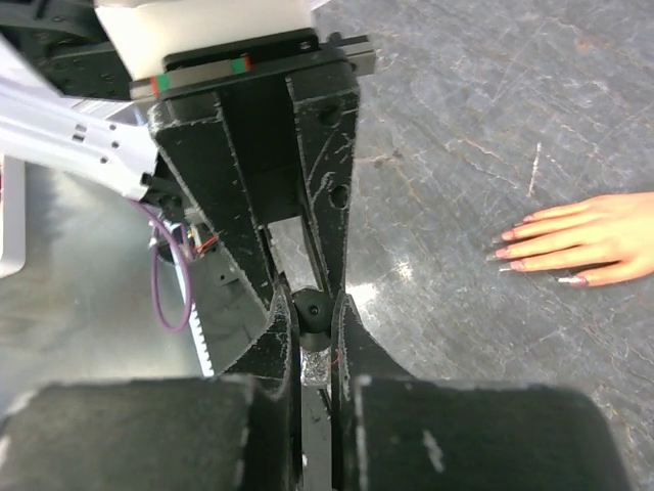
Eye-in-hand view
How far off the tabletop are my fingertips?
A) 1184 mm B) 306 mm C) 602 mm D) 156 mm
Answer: B)
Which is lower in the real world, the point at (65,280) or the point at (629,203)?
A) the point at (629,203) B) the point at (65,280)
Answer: B)
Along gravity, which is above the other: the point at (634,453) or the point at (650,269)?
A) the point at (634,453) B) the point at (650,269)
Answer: B)
